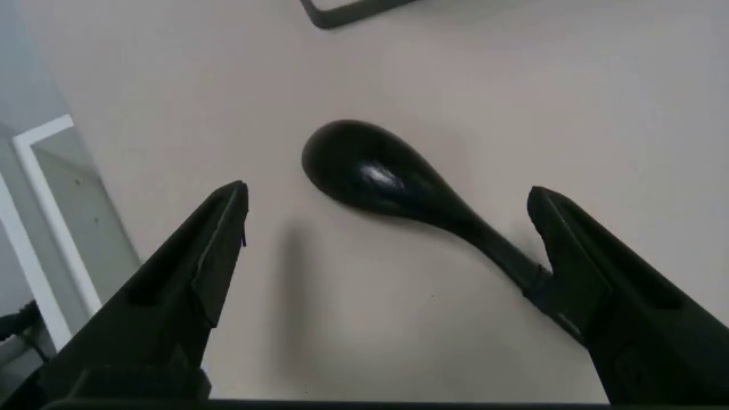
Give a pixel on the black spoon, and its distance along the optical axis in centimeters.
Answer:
(382, 177), 17.0 centimeters

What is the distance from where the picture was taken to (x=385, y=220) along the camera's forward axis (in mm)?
193

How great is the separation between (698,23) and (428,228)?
27.4 centimetres

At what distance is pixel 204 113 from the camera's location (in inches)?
7.61

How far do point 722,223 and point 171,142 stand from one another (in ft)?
1.070

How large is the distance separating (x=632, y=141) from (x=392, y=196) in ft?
0.575

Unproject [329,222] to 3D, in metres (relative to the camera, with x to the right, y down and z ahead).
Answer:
(-0.017, 0.010, 0.188)

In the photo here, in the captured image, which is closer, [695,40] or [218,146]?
[218,146]

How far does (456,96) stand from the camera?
0.729 ft

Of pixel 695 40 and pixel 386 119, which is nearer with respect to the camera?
pixel 386 119

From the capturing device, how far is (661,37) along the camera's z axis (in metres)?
0.267

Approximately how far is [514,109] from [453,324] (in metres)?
0.133

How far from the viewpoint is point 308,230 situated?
0.608 feet

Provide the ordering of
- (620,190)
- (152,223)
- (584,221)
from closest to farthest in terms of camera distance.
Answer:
(584,221)
(152,223)
(620,190)

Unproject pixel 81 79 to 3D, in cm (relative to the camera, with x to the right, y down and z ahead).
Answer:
(-14.3, -6.3, 18.8)

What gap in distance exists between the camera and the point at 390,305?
0.182m

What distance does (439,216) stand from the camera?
174 millimetres

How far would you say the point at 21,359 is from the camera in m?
0.661
